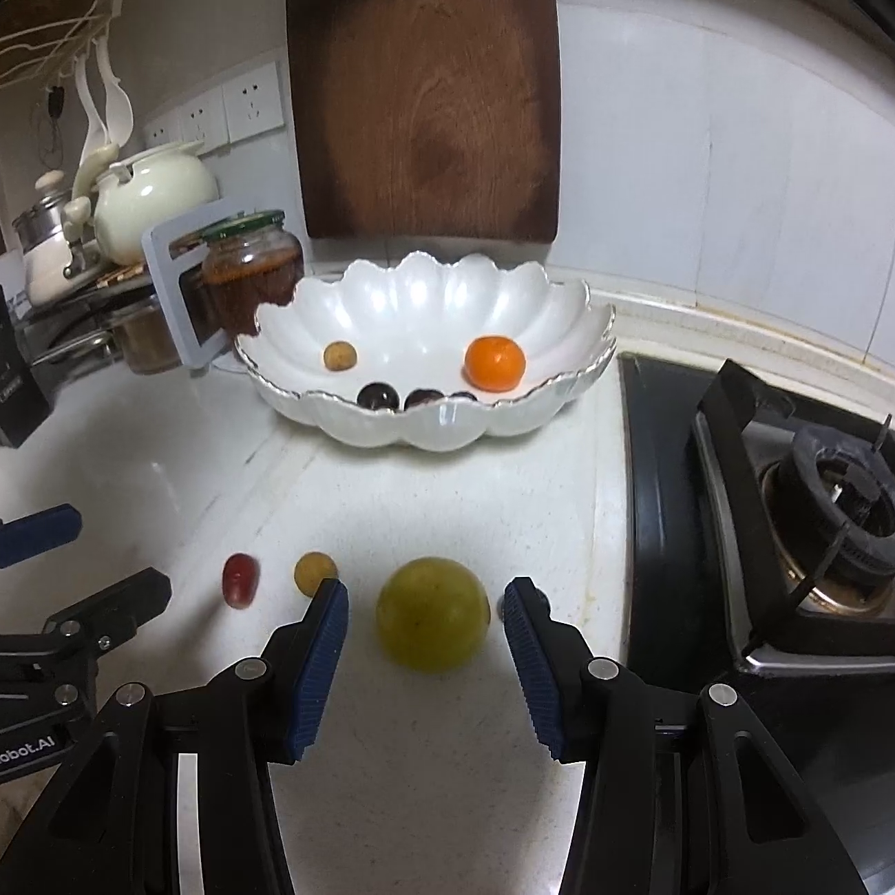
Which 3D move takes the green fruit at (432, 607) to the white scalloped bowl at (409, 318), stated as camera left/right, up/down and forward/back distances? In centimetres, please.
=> left 1.7 cm, up 20.3 cm and forward 24.5 cm
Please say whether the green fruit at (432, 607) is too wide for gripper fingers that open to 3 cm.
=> yes
